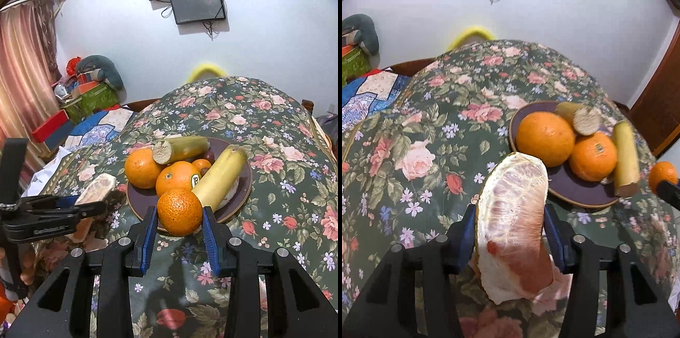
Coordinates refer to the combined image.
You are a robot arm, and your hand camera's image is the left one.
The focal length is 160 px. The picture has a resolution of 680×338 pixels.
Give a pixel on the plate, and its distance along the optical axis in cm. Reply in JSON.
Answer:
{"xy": [244, 187], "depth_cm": 19.7}

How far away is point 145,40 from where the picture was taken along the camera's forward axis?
110.8 centimetres

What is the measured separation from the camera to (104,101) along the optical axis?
1.461 m

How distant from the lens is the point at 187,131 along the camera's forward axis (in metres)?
0.382

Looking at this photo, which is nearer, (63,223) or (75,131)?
(63,223)

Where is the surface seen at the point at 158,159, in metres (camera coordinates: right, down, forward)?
(-0.014, -0.012, 0.217)

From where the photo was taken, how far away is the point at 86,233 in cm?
18.5

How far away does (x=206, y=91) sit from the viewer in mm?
492

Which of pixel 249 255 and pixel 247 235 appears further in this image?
pixel 247 235

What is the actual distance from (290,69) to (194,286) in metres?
1.548

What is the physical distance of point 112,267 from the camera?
59 millimetres

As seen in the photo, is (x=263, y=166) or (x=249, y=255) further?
(x=263, y=166)

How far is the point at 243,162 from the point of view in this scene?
179 mm

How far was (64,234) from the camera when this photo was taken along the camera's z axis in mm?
128

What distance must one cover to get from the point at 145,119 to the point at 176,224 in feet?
1.577

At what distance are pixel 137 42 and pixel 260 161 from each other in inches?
60.77

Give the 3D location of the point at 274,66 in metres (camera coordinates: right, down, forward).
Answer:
(0.855, -0.857, 0.917)

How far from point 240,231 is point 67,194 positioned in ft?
0.986
